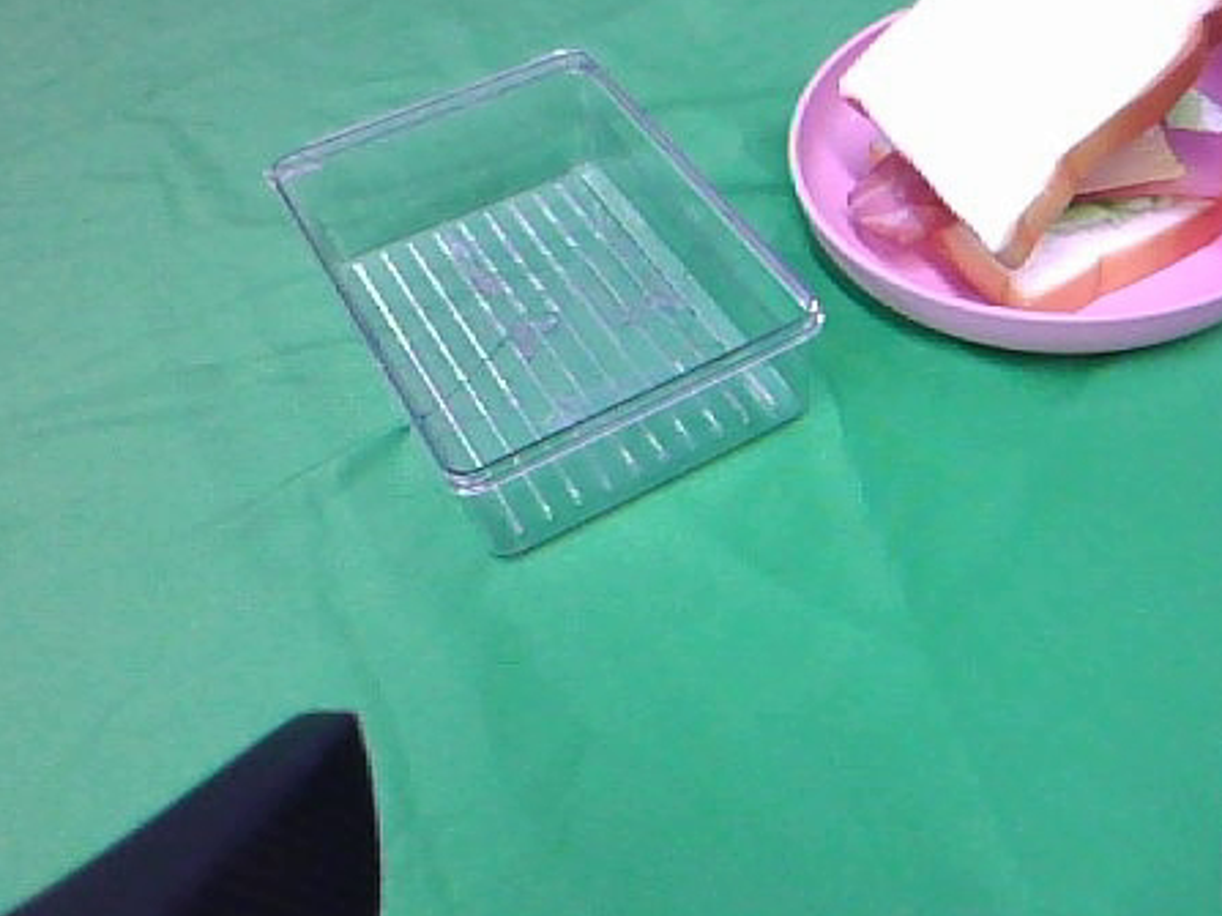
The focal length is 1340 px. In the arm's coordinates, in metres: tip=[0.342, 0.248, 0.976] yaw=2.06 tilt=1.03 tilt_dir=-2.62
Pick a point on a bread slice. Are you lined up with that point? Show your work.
Bread slice: pixel (1051, 45)
Spot straight below the gripper: below the image
Error right in the image: about 0.080 m
Error up in the image: about 0.338 m
Image right, in the arm's axes = (cos(yaw), sin(yaw)) = (cos(2.06), sin(2.06)) = (-0.470, 0.883)
Image up, in the arm's axes = (-sin(yaw), cos(yaw)) = (-0.883, -0.470)
Move = error right * image right + error up * image up = 0.080 * (-0.470, 0.883) + 0.338 * (-0.883, -0.470) = (-0.336, -0.088) m
Target = tip + move = (0.342, 0.248) + (-0.336, -0.088) = (0.006, 0.160) m
Length of the move = sqrt((-0.336)^2 + (-0.088)^2) = 0.347 m
Lined up (within 0.02 m)? 0.347 >= 0.02, so no
